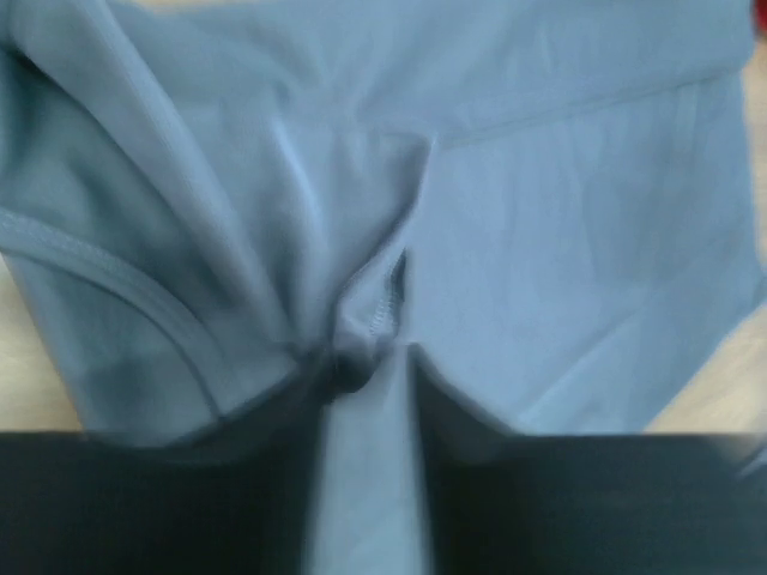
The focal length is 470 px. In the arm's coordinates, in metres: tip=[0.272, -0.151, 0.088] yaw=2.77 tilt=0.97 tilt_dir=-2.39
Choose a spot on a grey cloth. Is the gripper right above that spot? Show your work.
Grey cloth: at (224, 174)
Going straight down, the gripper lands at: (295, 332)
Offset right in the image ~ -0.029 m
Offset up in the image ~ 0.064 m
Image right, in the arm's axes = (cos(yaw), sin(yaw)) = (cos(2.77), sin(2.77)) = (-0.932, 0.363)
Image up, in the arm's axes = (-sin(yaw), cos(yaw)) = (-0.363, -0.932)
Move = offset right * image right + offset up * image up = -0.029 * (-0.932, 0.363) + 0.064 * (-0.363, -0.932) = (0.004, -0.070) m
Target = tip + move = (0.272, -0.151) + (0.004, -0.070) = (0.276, -0.221) m
Length of the move = sqrt(0.004**2 + (-0.070)**2) = 0.070 m
Lined up (within 0.02 m)? 0.070 >= 0.02, so no
